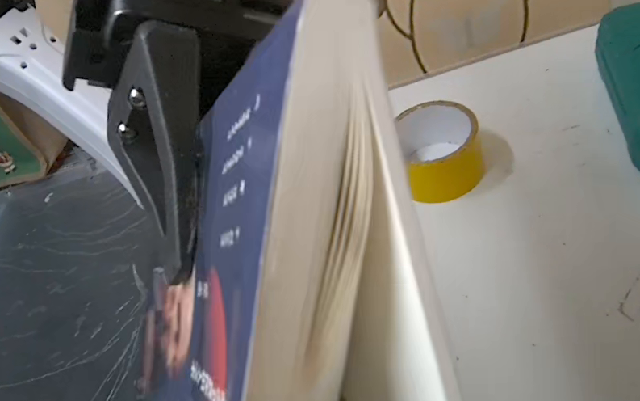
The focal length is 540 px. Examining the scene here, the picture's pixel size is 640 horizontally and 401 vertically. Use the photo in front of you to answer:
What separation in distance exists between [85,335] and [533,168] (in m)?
0.487

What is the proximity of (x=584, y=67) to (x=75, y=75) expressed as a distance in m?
0.556

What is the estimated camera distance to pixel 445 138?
570mm

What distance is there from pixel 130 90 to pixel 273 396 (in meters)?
0.142

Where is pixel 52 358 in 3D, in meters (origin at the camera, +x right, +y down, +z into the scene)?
(-0.295, 0.161, 0.566)

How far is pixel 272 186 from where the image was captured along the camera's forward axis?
0.314 feet

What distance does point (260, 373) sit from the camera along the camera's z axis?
8.9 centimetres

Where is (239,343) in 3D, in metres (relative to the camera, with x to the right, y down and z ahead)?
(-0.015, 0.023, 0.095)

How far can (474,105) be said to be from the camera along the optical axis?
0.634 metres

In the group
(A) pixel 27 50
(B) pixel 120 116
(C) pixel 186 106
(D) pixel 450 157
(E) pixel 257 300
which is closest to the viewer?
(E) pixel 257 300

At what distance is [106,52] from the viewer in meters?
0.216

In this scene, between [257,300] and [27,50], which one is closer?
[257,300]

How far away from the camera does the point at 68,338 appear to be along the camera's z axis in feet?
1.898

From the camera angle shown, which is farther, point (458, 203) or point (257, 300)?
point (458, 203)

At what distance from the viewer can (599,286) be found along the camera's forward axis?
17.74 inches

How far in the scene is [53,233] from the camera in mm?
723

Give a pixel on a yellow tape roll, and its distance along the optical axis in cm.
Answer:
(441, 149), 56.8 cm

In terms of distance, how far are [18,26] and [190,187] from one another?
1.118ft
